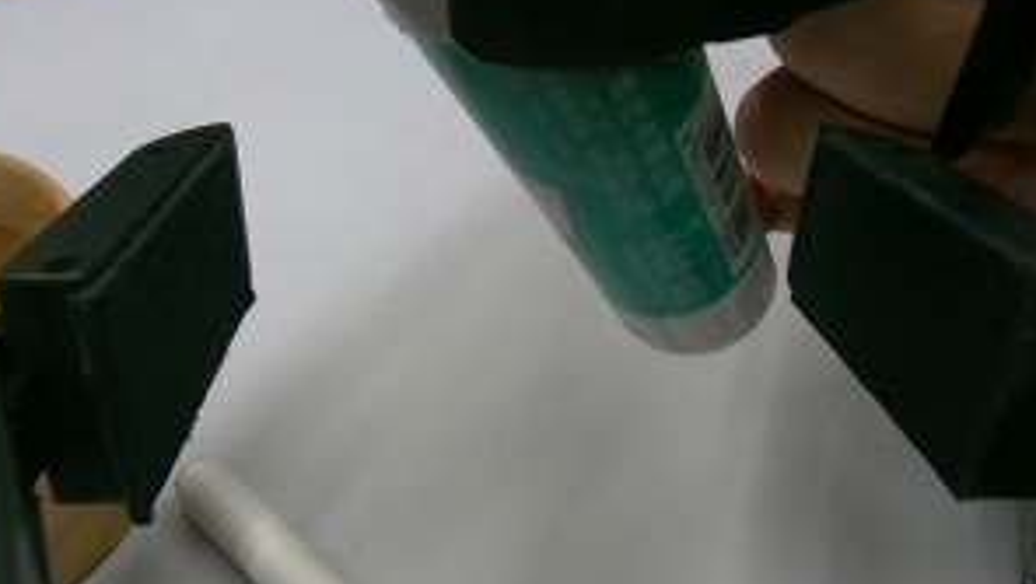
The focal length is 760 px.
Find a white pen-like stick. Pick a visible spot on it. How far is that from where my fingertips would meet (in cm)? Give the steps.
Where the fingertips would meet: at (502, 174), depth ≈ 10.8 cm
White pen-like stick: at (295, 582), depth ≈ 15.8 cm
Forward = object depth − fingertip depth = 15.8 − 10.8 = 5.0 cm
Right of the fingertips ≈ -4.1 cm
Down from the fingertips ≈ 8.3 cm
Straight-line distance = √(forward² + right² + down²) = √(5.0² + (-4.1)² + 8.3²) = 10.5 cm
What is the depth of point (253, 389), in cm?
21.2
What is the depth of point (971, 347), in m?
0.09
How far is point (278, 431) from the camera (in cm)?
20.1
